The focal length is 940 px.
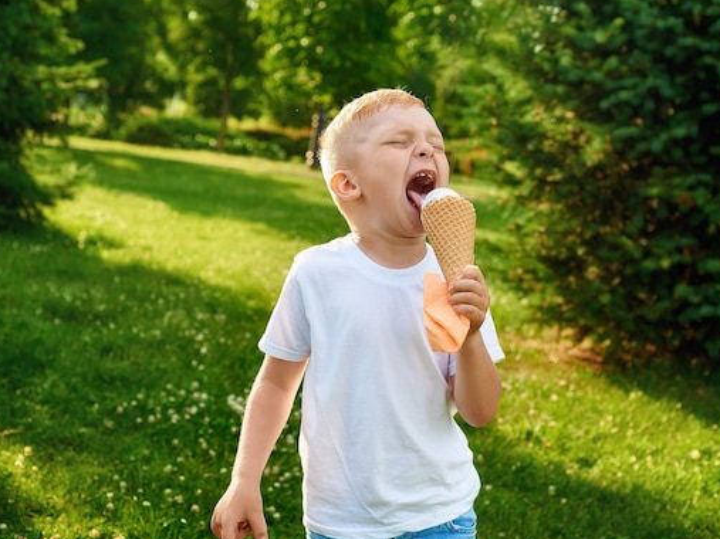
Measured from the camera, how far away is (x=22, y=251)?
32.2ft

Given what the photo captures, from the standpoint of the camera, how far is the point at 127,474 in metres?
4.77

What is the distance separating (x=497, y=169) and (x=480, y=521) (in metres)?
4.04

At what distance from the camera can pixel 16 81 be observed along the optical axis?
10.7 metres

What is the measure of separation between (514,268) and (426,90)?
50.5 meters

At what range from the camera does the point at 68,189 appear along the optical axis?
11502 millimetres

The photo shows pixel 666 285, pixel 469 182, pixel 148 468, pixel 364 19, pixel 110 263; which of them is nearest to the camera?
pixel 148 468

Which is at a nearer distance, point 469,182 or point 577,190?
point 577,190

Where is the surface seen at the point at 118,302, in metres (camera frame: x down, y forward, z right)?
(0.29, 8.07, -2.07)

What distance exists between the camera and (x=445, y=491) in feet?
7.90

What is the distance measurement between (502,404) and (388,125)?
4.33 m

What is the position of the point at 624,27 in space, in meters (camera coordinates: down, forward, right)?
(-1.88, 7.28, 2.05)

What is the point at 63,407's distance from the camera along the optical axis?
5581 millimetres

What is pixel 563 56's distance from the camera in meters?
7.30

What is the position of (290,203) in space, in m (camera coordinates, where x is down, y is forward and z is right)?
(-1.39, 19.80, -1.46)

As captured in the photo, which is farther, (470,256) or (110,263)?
(110,263)

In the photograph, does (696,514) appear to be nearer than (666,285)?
Yes

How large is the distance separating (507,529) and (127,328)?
377cm

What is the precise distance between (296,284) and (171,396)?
11.9 ft

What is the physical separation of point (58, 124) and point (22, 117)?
49 cm

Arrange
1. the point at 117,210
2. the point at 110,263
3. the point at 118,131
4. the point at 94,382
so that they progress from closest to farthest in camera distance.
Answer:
the point at 94,382
the point at 110,263
the point at 117,210
the point at 118,131

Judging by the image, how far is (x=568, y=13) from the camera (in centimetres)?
761

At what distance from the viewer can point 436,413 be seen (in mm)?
2426
